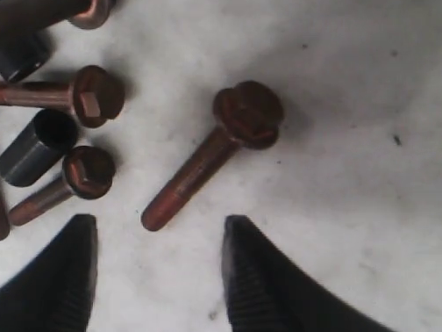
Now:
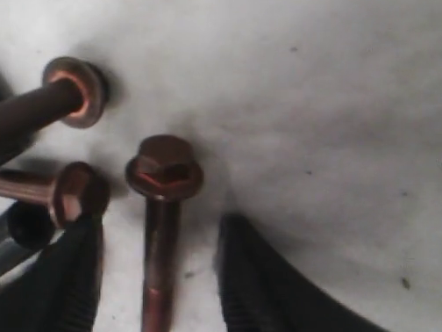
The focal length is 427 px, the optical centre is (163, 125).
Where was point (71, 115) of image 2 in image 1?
[81, 15]
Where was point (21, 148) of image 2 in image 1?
[40, 58]
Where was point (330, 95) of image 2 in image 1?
out of view
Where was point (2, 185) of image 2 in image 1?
[27, 96]
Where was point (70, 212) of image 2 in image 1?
[89, 108]
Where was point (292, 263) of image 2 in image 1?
[293, 138]
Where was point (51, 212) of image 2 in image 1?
[72, 112]
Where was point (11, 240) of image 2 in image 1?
[41, 144]
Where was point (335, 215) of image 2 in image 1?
[330, 85]
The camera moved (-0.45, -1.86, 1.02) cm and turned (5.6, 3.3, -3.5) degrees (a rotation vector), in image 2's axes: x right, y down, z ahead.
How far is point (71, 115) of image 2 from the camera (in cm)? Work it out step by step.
In image 1: (81, 15)
Lens distortion: small
Corrected for the turn = (81, 15) rotated by (-5.6, -3.3, 3.5) degrees = (63, 52)
Shift in y = 52 − 115 = -63 px
Pixels from centre = 52 − 125 = -73 px
Depth = (focal length × move down − pixels from centre × move ahead) / shift = (427 × (-1.86) − (-73) × 1.02) / (-63) = (-794.22 − (-74.46)) / (-63) = -719.76 / (-63) = 11.4 cm
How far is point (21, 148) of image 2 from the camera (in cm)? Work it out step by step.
In image 1: (40, 58)
Lens distortion: small
Corrected for the turn = (40, 58) rotated by (-5.6, -3.3, 3.5) degrees = (18, 91)
Shift in y = 91 − 148 = -57 px
Pixels from centre = 91 − 125 = -34 px
Depth = (focal length × move down − pixels from centre × move ahead) / shift = (427 × (-1.86) − (-34) × 1.02) / (-57) = (-794.22 − (-34.68)) / (-57) = -759.54 / (-57) = 13.3 cm
